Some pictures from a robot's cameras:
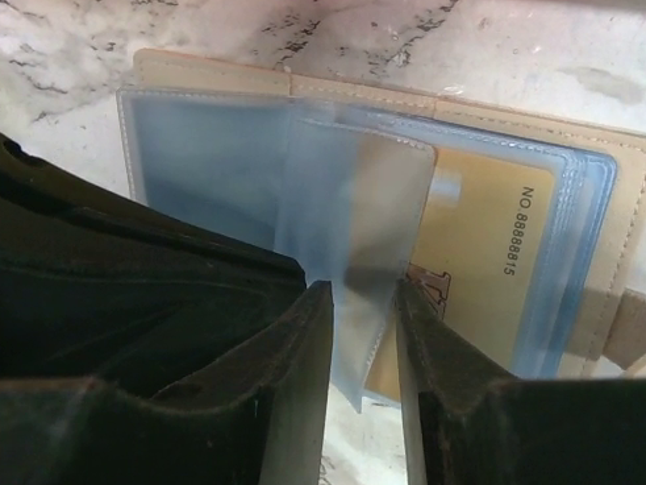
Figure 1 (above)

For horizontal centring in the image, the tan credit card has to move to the left.
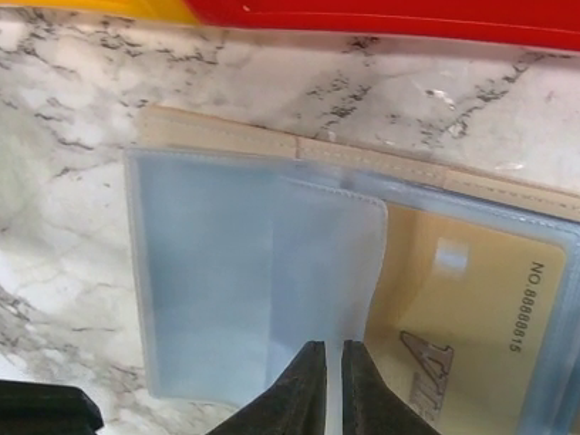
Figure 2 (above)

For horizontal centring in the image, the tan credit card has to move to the left.
